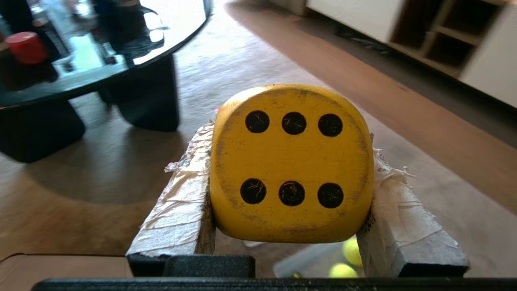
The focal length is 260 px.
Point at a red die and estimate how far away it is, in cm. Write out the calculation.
Location: (26, 48)
Endpoints: (15, 56), (39, 40)
Span in pixels = sqrt((39 - 15)^2 + (56 - 40)^2) = 29 px
True span: about 5.7 cm
Distance = focal length * true span / span in pixels = 260 * 5.7 / 29 = 51.1 cm
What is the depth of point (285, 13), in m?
1.800
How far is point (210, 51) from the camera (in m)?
1.456
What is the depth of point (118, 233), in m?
0.763
